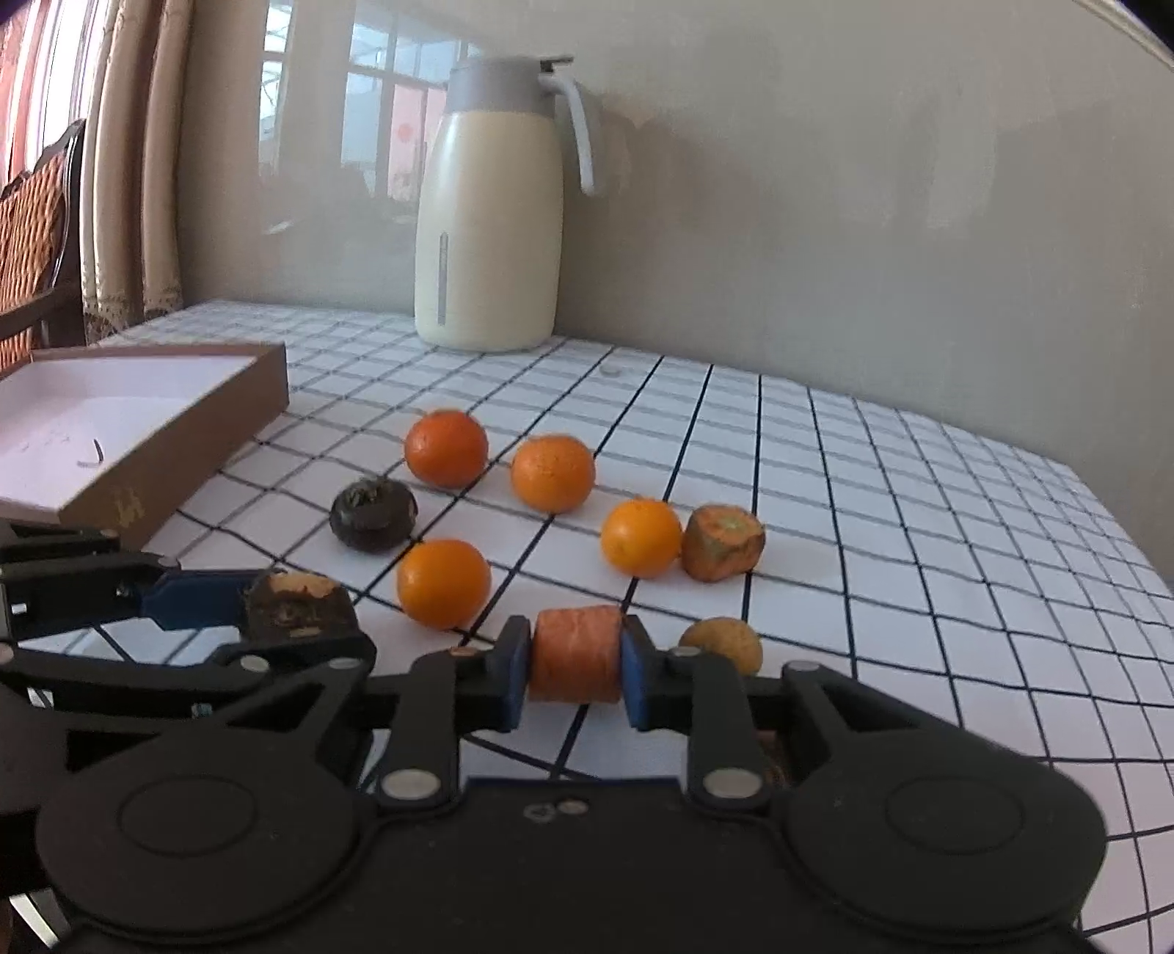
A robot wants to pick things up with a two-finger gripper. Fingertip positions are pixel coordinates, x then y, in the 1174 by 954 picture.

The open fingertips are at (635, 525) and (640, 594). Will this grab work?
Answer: Yes

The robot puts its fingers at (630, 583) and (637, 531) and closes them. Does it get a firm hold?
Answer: Yes

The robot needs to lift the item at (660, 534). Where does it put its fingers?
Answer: [[601, 514], [631, 609]]

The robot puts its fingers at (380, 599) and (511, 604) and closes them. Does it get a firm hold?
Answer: Yes

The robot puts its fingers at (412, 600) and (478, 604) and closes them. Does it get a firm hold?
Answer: No

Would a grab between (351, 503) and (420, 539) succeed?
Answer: Yes

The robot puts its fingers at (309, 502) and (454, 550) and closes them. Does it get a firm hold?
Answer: Yes

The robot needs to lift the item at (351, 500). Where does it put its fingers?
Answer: [[307, 535], [440, 516]]

